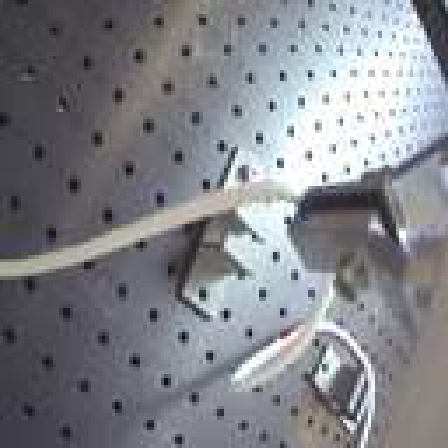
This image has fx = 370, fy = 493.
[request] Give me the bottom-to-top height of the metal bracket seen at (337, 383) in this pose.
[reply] 1 in
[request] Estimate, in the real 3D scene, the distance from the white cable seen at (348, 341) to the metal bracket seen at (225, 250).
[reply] 7 in
